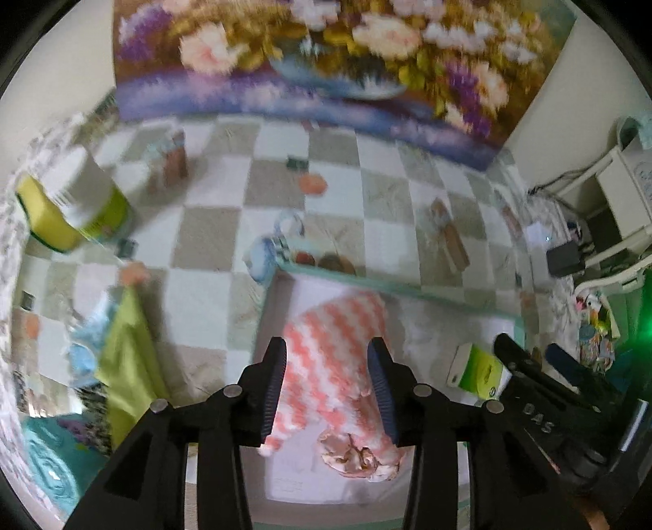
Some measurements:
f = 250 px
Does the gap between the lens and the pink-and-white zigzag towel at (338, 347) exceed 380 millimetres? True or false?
false
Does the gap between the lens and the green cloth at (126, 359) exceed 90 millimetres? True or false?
true
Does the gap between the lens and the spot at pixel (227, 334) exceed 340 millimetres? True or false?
false
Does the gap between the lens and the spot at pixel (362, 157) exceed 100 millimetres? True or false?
true
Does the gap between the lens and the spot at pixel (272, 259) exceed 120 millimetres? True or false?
true
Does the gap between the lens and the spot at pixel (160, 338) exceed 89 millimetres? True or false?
true
